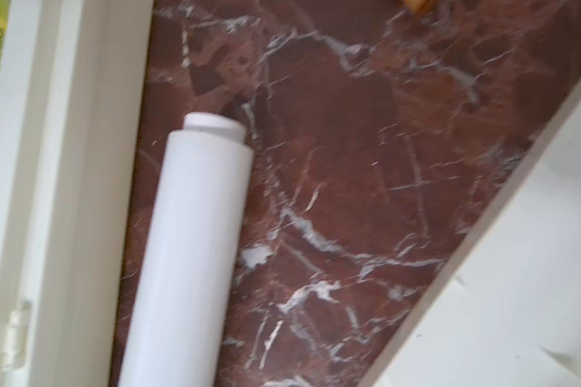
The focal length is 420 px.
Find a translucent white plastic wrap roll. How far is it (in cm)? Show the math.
Pixel: (166, 379)
Edge pixels: (129, 335), (218, 351)
Size in pixels = sqrt((218 - 129)^2 + (351 - 335)^2) = 90 px
Actual size: about 5.3 cm
Distance = focal length * actual size / size in pixels = 420 * 5.3 / 90 = 24.7 cm
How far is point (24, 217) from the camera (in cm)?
23.6
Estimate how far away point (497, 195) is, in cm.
26.6
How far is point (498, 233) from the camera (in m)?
0.264
